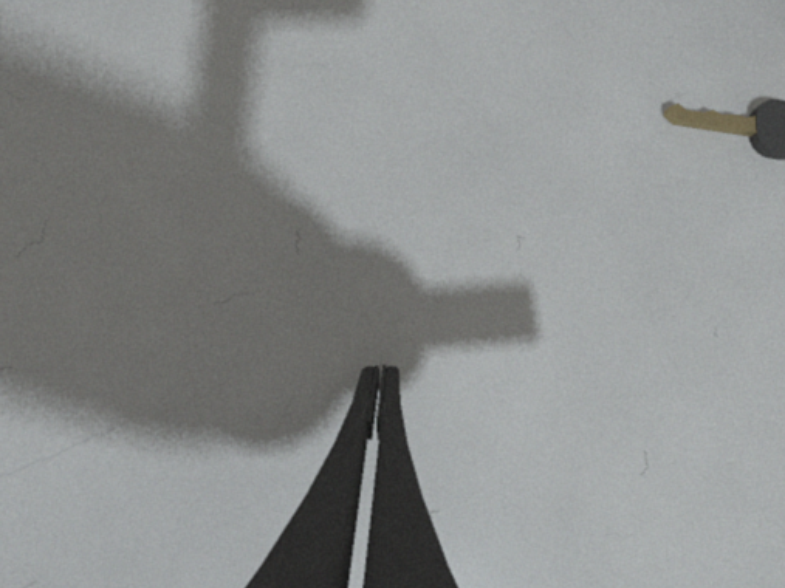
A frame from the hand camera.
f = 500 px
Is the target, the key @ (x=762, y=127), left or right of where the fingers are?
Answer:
Right
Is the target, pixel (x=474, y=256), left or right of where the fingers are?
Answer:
Right
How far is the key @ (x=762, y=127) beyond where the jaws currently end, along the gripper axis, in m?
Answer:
0.048 m
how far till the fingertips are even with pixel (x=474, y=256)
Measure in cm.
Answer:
2.1 cm
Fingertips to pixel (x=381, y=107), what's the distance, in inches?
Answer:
3.0 in
